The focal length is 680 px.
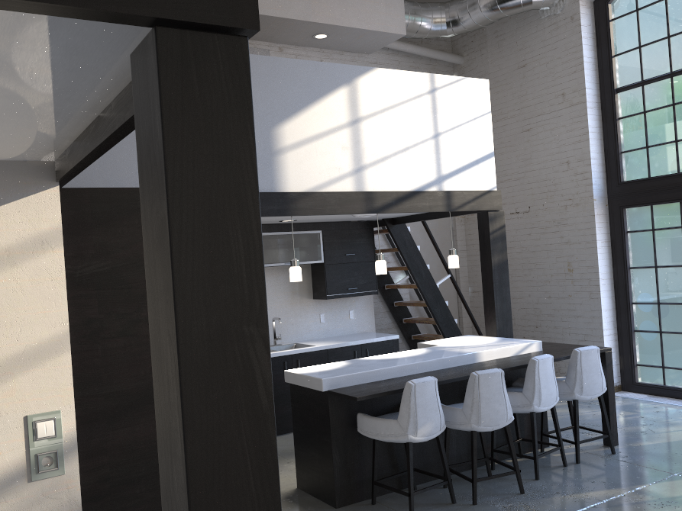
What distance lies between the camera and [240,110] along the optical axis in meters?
1.14

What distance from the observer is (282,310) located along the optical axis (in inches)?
315

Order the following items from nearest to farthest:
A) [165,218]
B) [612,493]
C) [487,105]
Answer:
[165,218] < [612,493] < [487,105]

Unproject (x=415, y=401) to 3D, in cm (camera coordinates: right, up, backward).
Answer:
(51, -101, -468)

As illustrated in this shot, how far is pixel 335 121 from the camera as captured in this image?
18.9ft

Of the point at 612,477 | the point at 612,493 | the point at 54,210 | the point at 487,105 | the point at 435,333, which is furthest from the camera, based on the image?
the point at 435,333

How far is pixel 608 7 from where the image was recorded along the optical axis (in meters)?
8.07

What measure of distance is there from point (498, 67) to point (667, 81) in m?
2.37

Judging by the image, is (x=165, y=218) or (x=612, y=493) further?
(x=612, y=493)

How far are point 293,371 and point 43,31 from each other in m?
4.30

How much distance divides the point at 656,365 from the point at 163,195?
313 inches

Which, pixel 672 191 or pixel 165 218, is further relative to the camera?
pixel 672 191

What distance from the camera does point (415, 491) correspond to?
15.4ft

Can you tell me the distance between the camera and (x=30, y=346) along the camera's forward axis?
2.64 meters

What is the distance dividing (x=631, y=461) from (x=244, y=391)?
5.28 metres

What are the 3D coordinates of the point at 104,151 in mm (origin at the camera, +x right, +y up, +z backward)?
(-745, 328, -2133)

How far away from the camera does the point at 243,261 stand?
3.70ft

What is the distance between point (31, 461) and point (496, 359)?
4054mm

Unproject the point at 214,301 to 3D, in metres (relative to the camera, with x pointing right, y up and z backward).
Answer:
(-0.21, -0.07, -1.10)

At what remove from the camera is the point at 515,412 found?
17.6 feet

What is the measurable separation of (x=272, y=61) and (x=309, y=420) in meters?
2.87

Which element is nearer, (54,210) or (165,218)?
(165,218)

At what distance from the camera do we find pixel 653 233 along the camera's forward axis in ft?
25.5
